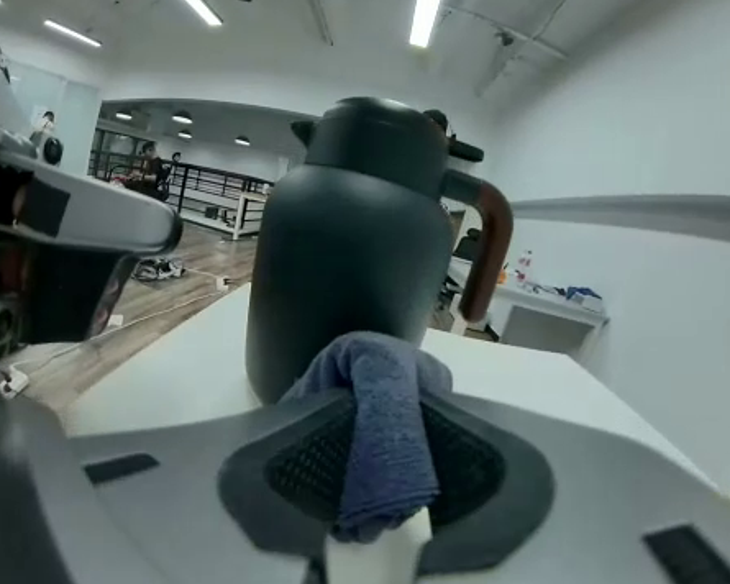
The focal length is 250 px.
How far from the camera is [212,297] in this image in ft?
6.273

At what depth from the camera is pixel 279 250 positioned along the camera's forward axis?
133 mm

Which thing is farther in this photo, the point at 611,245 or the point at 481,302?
the point at 611,245

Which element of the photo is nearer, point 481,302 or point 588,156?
point 481,302

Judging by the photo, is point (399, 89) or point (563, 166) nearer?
point (563, 166)

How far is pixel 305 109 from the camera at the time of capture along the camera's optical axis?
3251 millimetres

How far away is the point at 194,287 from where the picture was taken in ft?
6.436

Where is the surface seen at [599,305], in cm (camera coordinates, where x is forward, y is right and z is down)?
(114.2, 142.0, 12.0)

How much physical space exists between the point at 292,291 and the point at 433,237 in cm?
8.5

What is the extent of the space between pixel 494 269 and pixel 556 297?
1.583 metres

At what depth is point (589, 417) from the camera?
0.227 m

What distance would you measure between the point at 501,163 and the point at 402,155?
3611 mm

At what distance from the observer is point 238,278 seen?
2443mm

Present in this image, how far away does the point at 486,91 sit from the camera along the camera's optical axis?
266.0 cm

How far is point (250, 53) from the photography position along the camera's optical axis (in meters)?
2.910

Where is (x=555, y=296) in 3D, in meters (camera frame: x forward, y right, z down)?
(1.372, 1.250, 0.051)

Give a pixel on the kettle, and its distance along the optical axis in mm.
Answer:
(346, 260), 125 mm

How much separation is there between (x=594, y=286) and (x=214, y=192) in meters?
5.887

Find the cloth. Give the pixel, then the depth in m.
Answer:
(383, 432), 0.077 m
